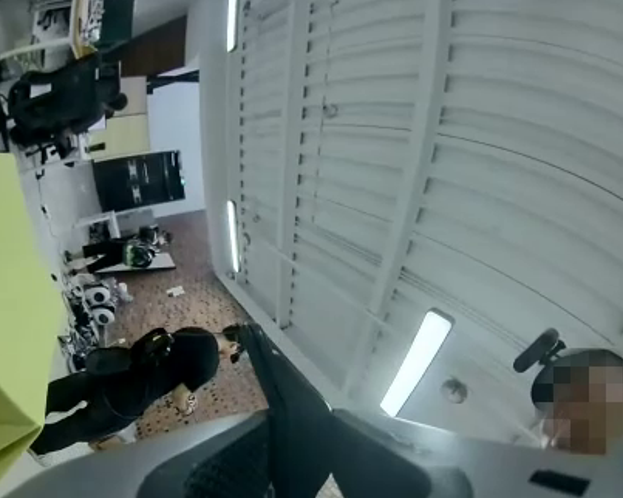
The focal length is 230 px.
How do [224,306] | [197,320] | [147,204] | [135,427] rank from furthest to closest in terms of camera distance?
[147,204]
[224,306]
[197,320]
[135,427]

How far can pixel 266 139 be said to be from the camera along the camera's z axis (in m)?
3.220

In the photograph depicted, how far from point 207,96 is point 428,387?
5.256 meters

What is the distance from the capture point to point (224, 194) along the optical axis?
14.334 ft

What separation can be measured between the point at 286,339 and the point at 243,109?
3739 millimetres

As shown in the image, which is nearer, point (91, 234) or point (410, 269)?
point (410, 269)

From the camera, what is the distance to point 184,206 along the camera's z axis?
8.349 metres

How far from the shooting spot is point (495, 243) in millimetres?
1419

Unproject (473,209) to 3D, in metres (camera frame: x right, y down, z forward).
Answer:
(1.134, -0.312, 1.504)

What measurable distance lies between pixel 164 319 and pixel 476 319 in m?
4.294

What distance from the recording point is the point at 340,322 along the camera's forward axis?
2790mm

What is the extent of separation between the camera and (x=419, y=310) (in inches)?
76.50

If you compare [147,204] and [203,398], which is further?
[147,204]

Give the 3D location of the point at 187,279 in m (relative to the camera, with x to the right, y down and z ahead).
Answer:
(-2.642, 0.580, 4.595)

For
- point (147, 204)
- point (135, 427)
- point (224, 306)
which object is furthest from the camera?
point (147, 204)

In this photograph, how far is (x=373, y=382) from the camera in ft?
8.111

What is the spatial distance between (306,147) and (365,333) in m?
2.137

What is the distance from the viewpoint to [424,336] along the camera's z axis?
1.454m

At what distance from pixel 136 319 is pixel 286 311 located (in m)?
2.661

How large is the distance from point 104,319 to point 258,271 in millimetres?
2845

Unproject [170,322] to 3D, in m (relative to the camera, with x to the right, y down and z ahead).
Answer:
(-2.374, 1.171, 3.404)

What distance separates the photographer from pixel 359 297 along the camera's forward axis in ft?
8.113
